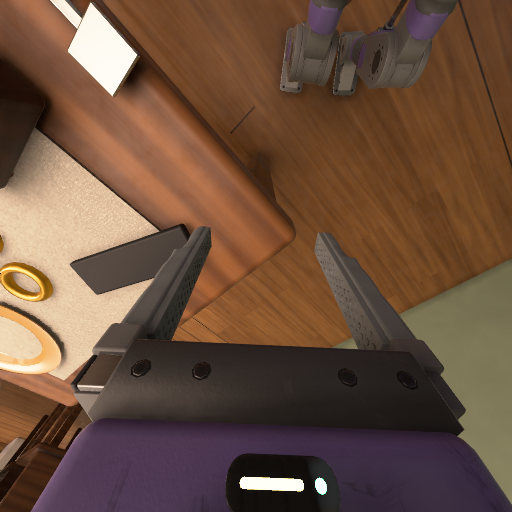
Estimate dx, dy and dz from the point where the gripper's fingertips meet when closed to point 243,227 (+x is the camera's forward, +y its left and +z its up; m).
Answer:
(0.113, 0.022, 0.024)

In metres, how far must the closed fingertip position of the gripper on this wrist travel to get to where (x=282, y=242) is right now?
0.126

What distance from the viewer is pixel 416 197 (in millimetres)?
1039

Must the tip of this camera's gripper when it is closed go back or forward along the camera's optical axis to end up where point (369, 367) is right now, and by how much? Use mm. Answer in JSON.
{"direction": "back", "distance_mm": 110}

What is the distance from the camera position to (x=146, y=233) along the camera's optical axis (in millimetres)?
281

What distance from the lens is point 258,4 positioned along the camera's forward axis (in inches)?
28.87

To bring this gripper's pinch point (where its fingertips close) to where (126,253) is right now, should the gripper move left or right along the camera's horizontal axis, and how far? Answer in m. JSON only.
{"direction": "left", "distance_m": 0.179}

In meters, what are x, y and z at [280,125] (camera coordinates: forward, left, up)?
(0.906, -0.103, 0.549)

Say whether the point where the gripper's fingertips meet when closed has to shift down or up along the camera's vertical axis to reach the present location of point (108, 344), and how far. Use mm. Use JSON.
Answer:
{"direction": "down", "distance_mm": 41}

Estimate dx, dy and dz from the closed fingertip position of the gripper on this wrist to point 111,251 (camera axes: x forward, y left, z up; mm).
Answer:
(120, 199, -7)

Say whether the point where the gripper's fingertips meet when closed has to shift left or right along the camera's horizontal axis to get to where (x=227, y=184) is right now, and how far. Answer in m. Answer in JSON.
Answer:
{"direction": "left", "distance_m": 0.039}

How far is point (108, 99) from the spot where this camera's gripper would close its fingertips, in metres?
0.216

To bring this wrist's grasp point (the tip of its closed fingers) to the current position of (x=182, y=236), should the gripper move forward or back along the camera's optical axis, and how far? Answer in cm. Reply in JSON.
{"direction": "forward", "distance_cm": 10.6}

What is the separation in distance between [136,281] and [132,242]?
0.063 m

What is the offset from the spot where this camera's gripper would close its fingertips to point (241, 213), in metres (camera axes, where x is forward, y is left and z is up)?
(0.103, 0.024, 0.040)

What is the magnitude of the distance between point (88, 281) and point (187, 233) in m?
0.173

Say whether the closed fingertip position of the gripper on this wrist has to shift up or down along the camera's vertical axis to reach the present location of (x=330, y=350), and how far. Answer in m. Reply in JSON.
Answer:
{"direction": "down", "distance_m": 0.040}

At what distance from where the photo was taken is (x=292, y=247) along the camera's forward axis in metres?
1.190

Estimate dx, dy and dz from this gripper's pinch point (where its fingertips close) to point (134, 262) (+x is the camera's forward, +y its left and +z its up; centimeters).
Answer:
(12.7, 17.2, -2.2)

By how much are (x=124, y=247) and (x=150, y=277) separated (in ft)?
0.174
